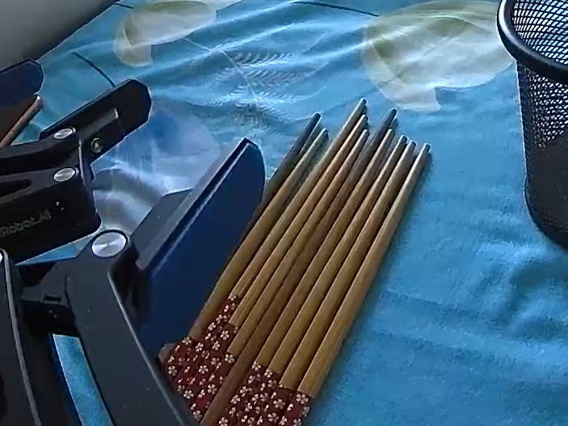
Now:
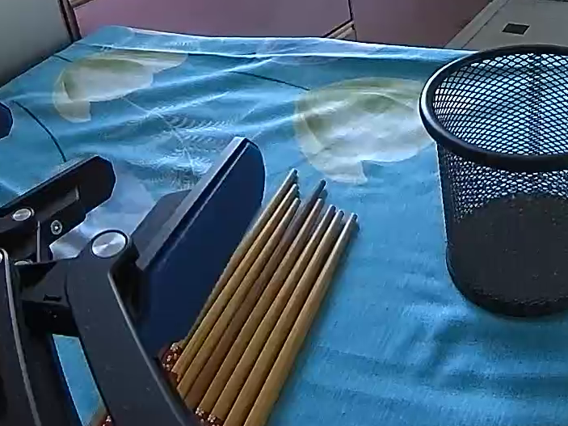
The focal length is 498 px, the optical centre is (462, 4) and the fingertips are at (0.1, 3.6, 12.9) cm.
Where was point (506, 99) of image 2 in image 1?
out of view
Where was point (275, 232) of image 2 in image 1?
[342, 166]
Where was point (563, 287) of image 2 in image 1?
out of view
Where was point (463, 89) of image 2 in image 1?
[544, 3]
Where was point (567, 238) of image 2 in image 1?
out of view
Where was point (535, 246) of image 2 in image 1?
out of view
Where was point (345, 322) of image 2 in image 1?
[415, 263]
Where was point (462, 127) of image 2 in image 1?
[543, 46]
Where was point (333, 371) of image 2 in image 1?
[401, 318]
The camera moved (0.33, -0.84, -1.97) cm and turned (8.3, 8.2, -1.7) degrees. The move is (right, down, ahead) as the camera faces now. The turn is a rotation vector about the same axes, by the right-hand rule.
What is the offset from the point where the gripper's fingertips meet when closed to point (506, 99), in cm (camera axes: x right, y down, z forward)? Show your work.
In image 1: out of view, so can't triangulate
Estimated depth ≈ 22.5 cm
Right of the camera = (x - centre x) * depth / focal length = (506 - 462) * 22.5 / 498 = 2.0 cm
Down from the camera = (y - centre y) * depth / focal length = (99 - 4) * 22.5 / 498 = 4.3 cm
Offset = (right, down, depth) - fingertips = (2.0, 4.3, 22.5) - (0.1, 3.6, 12.9) = (1.9, 0.7, 9.6) cm
Would the fingertips close on that exact spot? no
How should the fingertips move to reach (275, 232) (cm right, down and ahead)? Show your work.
In image 1: (342, 166)
Lens distortion: too large to triangulate
Estimated depth ≈ 24.1 cm
Right of the camera ≈ -10.4 cm
Down from the camera ≈ 12.6 cm
Offset = (right, down, depth) - fingertips = (-10.4, 12.6, 24.1) - (0.1, 3.6, 12.9) = (-10.5, 9.0, 11.2) cm
Would the fingertips close on that exact spot? no
